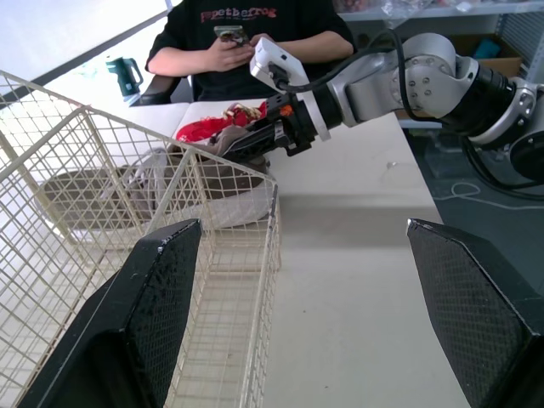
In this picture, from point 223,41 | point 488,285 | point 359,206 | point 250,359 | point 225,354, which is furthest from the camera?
point 223,41

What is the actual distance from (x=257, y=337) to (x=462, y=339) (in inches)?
4.81

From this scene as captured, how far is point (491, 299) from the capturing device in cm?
6.4

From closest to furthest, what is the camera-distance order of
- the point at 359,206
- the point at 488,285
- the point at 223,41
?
the point at 488,285, the point at 359,206, the point at 223,41

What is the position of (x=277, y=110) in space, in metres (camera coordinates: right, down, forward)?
(0.004, -0.094, 0.338)

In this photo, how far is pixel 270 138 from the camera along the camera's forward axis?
0.350 metres

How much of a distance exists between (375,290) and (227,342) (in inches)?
5.64

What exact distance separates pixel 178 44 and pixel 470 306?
113.9 cm

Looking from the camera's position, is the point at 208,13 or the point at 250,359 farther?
the point at 208,13

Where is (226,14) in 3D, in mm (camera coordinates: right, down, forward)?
(-142, -569, 997)

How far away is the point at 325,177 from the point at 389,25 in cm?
108.2

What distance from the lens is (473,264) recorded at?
69mm

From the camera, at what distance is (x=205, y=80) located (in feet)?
3.201

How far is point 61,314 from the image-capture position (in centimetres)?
30.7

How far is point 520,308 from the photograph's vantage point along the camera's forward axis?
0.058m

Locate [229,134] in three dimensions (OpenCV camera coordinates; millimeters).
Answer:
(-48, -74, 359)

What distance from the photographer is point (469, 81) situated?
293mm

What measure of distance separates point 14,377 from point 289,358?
221 millimetres

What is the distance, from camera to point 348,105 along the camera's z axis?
33.2cm

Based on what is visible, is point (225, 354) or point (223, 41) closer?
point (225, 354)

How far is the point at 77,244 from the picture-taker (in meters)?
0.341

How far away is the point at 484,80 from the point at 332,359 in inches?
10.84

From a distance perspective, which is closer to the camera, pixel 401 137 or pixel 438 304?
pixel 438 304
